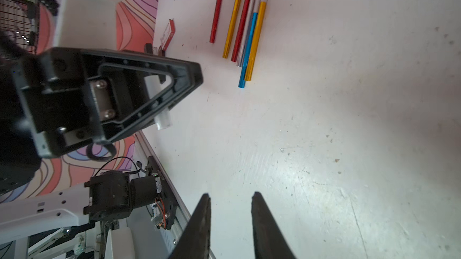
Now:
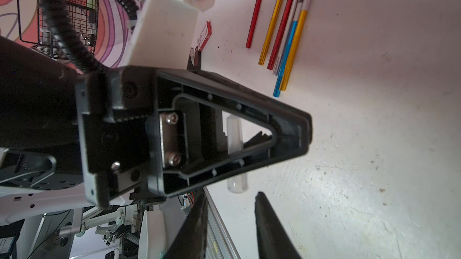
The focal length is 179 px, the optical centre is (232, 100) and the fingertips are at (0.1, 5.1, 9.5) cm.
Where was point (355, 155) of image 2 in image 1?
[313, 132]
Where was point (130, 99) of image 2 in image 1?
[62, 72]
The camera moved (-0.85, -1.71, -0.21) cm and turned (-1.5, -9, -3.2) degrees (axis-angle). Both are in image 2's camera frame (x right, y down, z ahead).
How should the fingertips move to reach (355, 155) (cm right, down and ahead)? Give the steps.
In image 1: (313, 132)
Lens distortion: small, but non-square pixels can throw off triangulation
Depth by eye ≈ 16.7 cm
Right of the camera ≈ 11.5 cm
Down from the camera ≈ 4.8 cm
Offset = (right, down, depth) - fingertips = (11.5, 4.8, 16.7) - (0.1, 5.1, 9.5) = (11.4, -0.3, 7.2) cm
Between the fingers? no
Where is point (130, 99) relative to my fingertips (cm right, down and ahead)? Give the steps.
In image 1: (62, 72)
Lens distortion: small
With the camera's turn undone = (62, 72) rotated by (1.5, 9, 3.2) degrees = (110, 63)
Disparity in y = 63 - 99 = -36 px
Pixels from centre = 63 - 100 = -37 px
Depth = (focal length × move down - pixels from centre × move ahead) / disparity = (179 × (-1.71) - (-37) × (-0.21)) / (-36) = (-306.09 - 7.77) / (-36) = -313.86 / (-36) = 8.7 cm
Right of the camera = (x - centre x) × depth / focal length = (130 - 232) × 8.7 / 179 = -5.0 cm
Down from the camera = (y - centre y) × depth / focal length = (99 - 100) × 8.7 / 179 = 0.0 cm
Offset = (right, down, depth) - fingertips = (-5.0, 0.0, 8.7) - (0.1, 5.1, 9.5) = (-5.1, -5.1, -0.8) cm
Between the fingers? no
